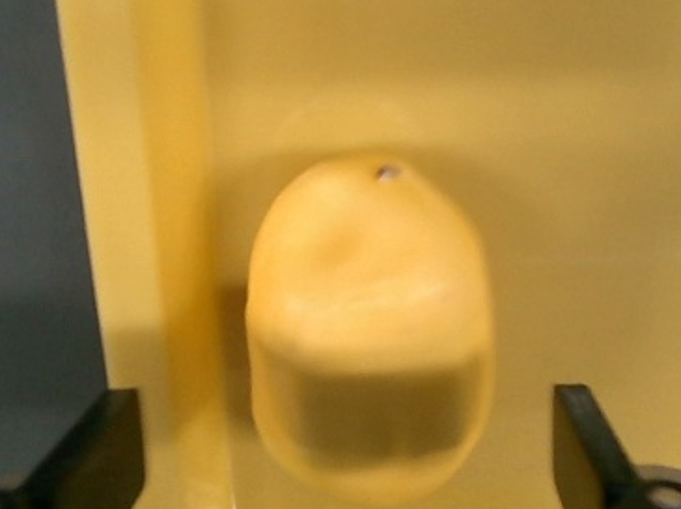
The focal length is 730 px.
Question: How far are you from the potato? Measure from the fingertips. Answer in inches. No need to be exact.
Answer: 1 inch.

